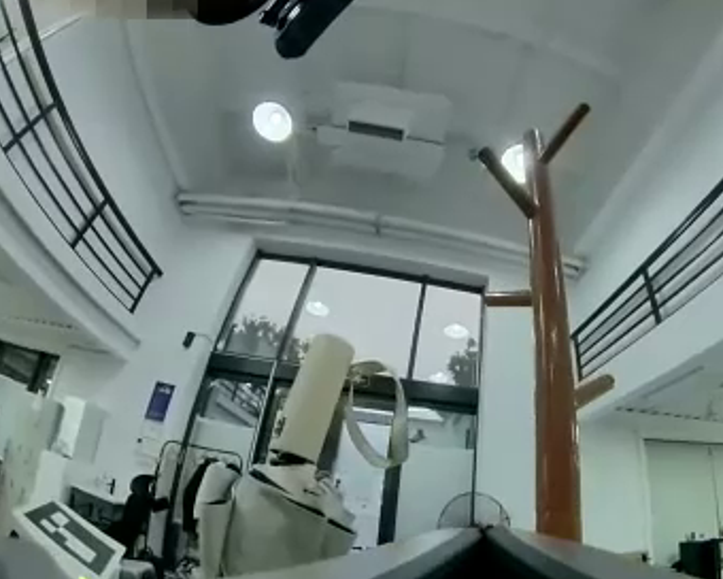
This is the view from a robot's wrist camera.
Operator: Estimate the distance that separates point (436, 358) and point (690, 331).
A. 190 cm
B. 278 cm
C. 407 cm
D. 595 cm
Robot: B.
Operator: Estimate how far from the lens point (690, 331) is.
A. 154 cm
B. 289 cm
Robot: A.
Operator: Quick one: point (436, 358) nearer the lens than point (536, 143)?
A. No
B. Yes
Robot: A.
